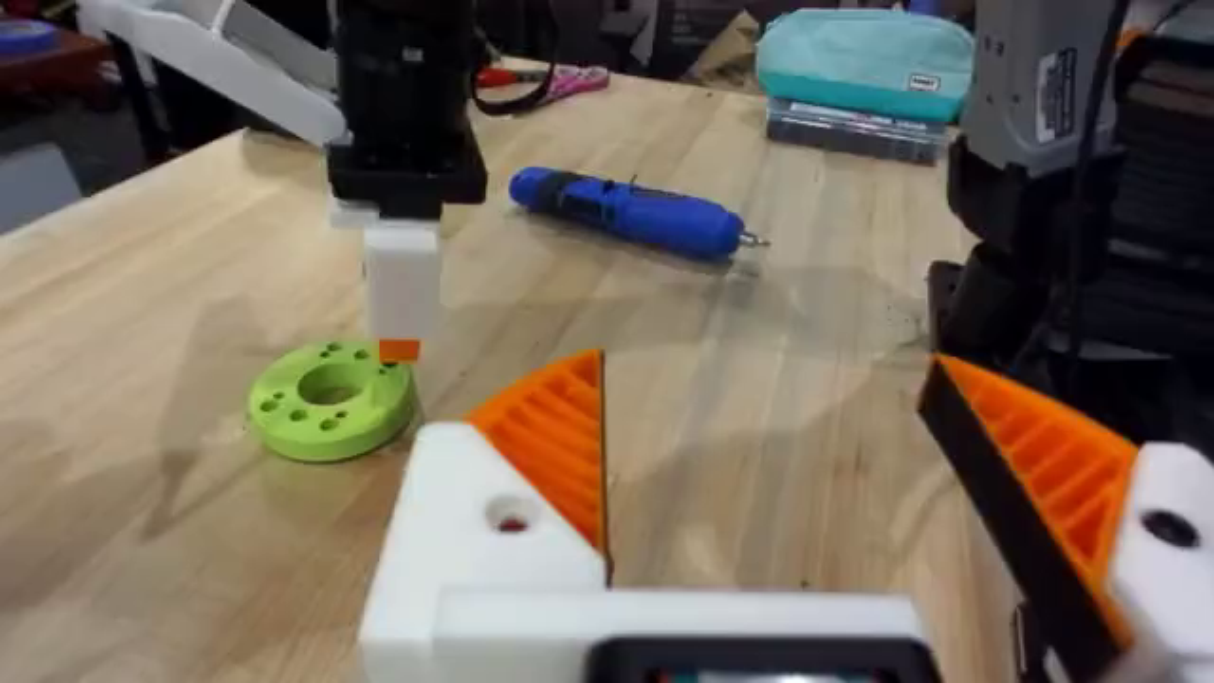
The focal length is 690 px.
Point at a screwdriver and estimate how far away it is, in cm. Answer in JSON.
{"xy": [680, 224], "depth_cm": 54.6}
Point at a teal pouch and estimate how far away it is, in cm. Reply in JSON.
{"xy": [862, 59], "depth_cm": 74.1}
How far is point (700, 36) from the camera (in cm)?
166.2
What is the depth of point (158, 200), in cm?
60.2
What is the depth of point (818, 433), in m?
0.41
